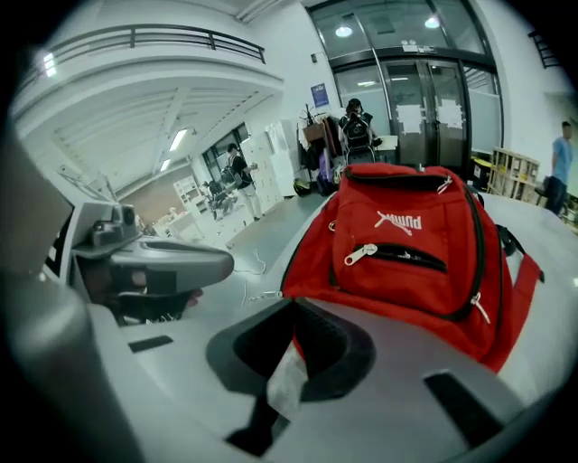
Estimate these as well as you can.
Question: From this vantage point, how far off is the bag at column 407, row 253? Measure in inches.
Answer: about 5.6 inches

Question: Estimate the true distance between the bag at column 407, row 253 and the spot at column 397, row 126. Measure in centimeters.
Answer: about 322.5 centimeters

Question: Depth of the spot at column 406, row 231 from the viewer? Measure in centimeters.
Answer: about 16.2 centimeters

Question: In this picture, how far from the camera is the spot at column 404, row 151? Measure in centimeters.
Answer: about 207.7 centimeters

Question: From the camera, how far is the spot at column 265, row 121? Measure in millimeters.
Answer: about 2703 millimeters

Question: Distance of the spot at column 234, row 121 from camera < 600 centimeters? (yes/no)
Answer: yes

